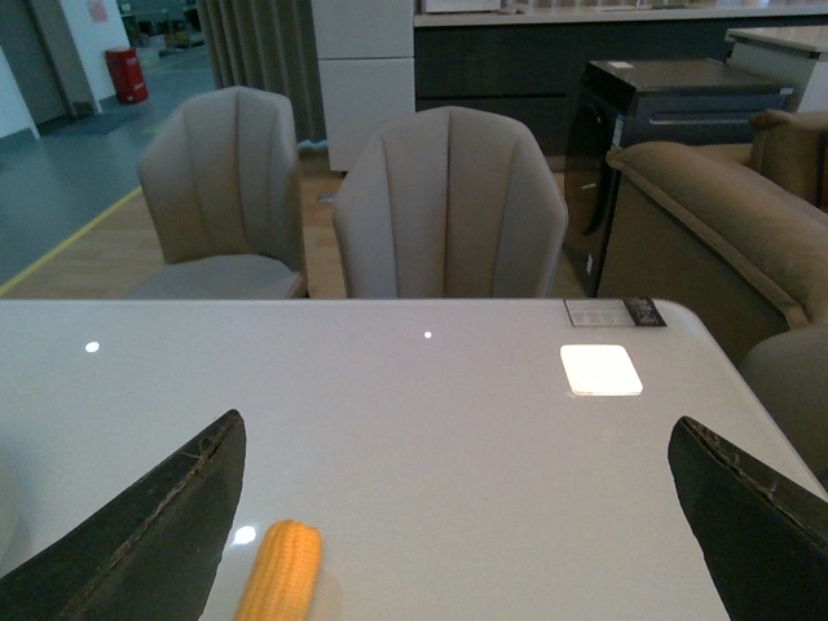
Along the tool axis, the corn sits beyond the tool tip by 6 inches.
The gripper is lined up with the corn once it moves 4 inches to the left and 11 inches down.
